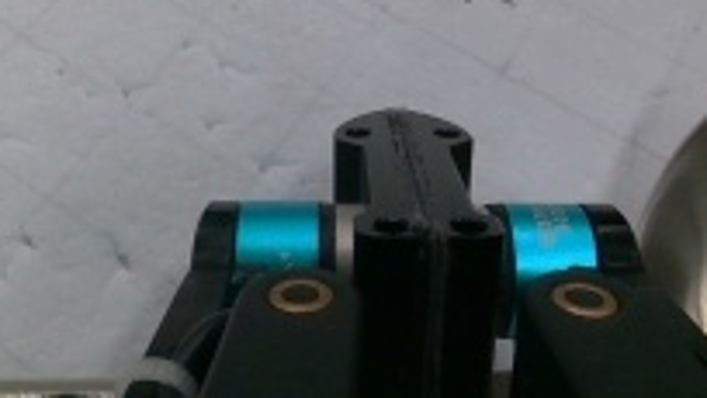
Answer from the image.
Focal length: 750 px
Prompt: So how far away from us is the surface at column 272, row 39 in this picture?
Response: 12 centimetres.

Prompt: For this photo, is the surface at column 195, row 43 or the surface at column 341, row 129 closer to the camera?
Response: The surface at column 341, row 129.

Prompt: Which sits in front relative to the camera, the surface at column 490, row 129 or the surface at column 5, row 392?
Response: The surface at column 5, row 392.

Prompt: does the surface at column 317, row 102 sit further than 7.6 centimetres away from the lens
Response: Yes.

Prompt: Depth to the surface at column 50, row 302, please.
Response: 10 centimetres.

